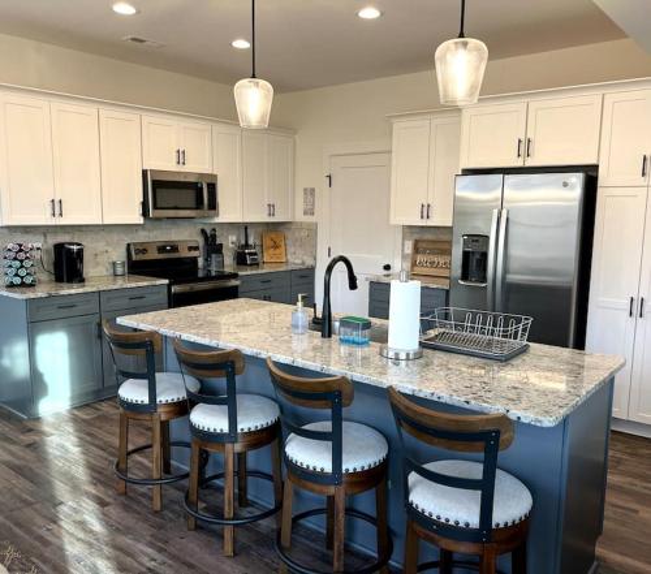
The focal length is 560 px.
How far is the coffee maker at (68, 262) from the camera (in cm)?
430.5
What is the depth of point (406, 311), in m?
2.205
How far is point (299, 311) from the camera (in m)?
2.699
